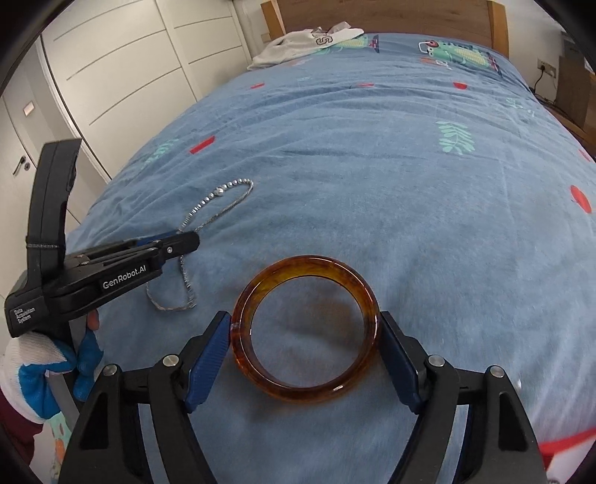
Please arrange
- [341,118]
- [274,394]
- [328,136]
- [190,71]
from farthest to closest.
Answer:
[190,71] > [341,118] > [328,136] > [274,394]

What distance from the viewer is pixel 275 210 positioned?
6.92 inches

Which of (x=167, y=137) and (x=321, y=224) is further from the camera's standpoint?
(x=167, y=137)

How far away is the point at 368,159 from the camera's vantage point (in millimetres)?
192

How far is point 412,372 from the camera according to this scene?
6.4 centimetres

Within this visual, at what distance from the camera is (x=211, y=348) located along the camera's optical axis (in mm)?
82

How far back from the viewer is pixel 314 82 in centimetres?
41.0

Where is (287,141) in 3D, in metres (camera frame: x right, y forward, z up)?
(-0.019, 0.240, 0.128)

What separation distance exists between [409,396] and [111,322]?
25.0 cm

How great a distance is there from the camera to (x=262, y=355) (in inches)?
4.59

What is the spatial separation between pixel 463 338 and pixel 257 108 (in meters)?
0.442

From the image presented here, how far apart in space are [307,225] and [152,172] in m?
0.329

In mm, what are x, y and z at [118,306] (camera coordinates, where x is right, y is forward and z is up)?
(-185, 170, -53)

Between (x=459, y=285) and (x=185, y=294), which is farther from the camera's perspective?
(x=185, y=294)

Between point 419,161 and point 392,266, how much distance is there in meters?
0.118

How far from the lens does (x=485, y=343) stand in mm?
88

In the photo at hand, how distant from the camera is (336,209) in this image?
16.2cm
